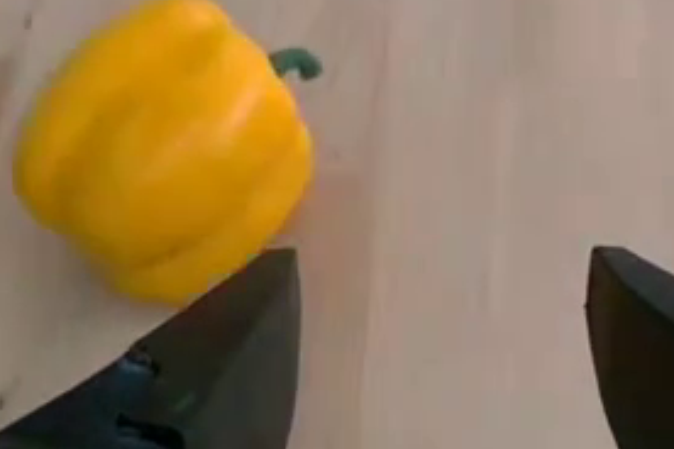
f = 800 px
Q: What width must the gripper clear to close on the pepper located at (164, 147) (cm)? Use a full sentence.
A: The breadth of the pepper located at (164, 147) is about 7.9 centimeters.
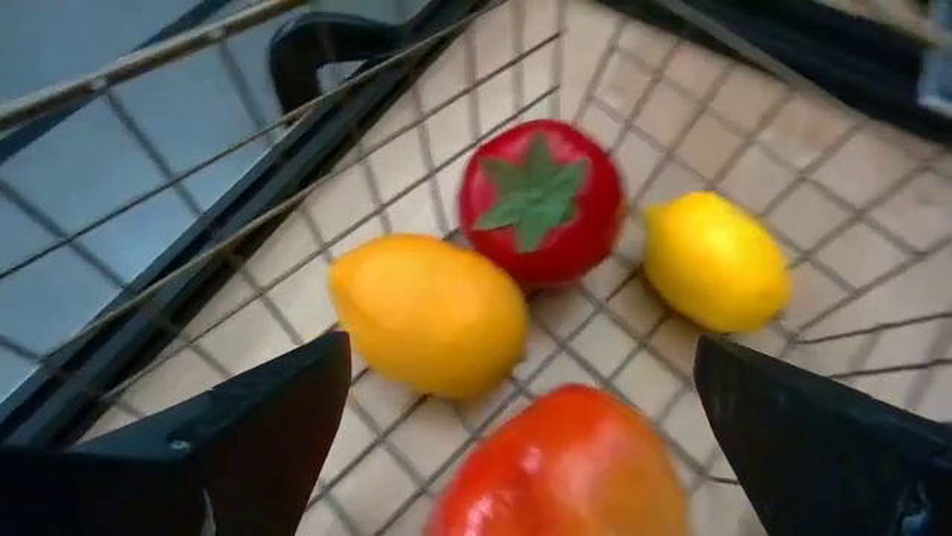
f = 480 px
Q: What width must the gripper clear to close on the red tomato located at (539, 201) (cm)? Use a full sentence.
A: The breadth of the red tomato located at (539, 201) is about 6.8 centimeters.
